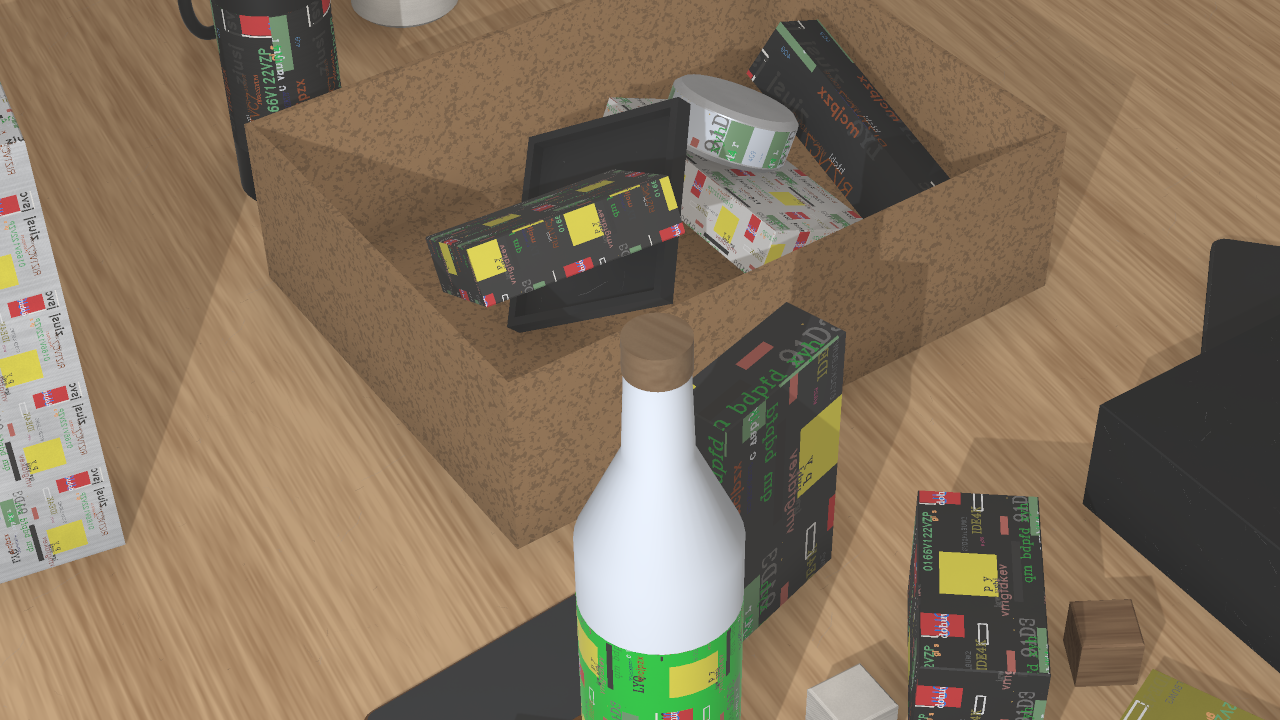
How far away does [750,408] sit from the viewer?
1020 mm

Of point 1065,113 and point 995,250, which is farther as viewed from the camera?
point 1065,113

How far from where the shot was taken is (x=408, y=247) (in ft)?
4.54

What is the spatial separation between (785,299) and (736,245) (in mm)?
116

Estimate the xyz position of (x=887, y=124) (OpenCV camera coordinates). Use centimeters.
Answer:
(15.9, -15.1, 135.5)

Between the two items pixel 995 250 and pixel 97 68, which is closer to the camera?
pixel 995 250

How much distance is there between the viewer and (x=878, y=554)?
1174 mm

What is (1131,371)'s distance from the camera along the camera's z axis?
4.222 feet

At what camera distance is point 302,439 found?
4.106 feet

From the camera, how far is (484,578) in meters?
1.17

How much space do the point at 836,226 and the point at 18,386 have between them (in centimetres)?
51.0

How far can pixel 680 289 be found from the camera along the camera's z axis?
4.423 feet

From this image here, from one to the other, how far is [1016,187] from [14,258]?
0.59 m

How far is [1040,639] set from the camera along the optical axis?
1.02 meters

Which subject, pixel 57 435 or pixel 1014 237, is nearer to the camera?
pixel 57 435

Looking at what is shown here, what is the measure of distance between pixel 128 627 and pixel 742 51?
62.4 cm

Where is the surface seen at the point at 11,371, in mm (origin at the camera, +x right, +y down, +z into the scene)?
(-323, 6, 1083)
